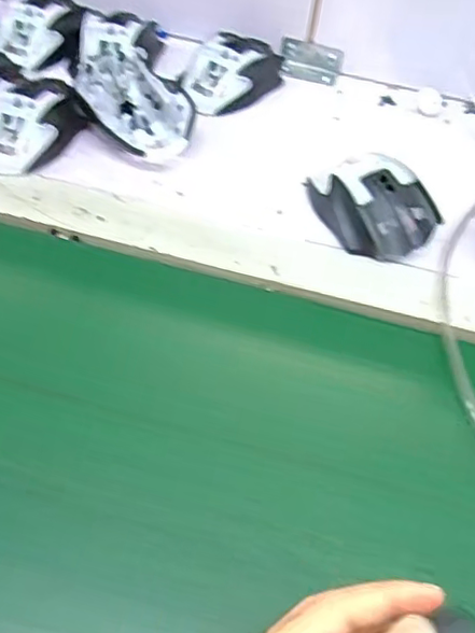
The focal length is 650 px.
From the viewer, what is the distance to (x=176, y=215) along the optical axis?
493 mm

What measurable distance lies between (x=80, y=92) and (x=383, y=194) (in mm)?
257

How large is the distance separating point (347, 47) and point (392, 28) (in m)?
0.044

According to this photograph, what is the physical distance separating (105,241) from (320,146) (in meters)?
0.214

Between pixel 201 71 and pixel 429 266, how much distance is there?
27.4 cm

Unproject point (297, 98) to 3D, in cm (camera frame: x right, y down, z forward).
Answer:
(5.6, -20.2, 60.9)

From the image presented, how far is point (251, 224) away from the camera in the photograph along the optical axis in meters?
0.496

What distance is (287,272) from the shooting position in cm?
46.6

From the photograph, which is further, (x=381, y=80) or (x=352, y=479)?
(x=381, y=80)

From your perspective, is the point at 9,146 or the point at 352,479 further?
the point at 9,146

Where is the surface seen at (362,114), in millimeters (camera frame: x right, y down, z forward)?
(115, -186, 604)

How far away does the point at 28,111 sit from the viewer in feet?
1.667

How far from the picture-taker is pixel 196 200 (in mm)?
507

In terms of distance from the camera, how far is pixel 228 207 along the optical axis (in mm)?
507

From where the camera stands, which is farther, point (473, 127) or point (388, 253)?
point (473, 127)

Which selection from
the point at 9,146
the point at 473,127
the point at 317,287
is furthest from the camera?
the point at 473,127

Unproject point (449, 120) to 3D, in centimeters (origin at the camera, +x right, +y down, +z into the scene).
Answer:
(19.6, -18.2, 60.7)

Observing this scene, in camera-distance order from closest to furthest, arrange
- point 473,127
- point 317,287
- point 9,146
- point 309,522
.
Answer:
1. point 309,522
2. point 317,287
3. point 9,146
4. point 473,127

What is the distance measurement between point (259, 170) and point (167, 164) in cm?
7.5

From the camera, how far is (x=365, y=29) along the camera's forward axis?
23.97 inches

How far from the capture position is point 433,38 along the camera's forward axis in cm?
60.0

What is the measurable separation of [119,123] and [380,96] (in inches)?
10.11

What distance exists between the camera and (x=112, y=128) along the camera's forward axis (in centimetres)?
52.5
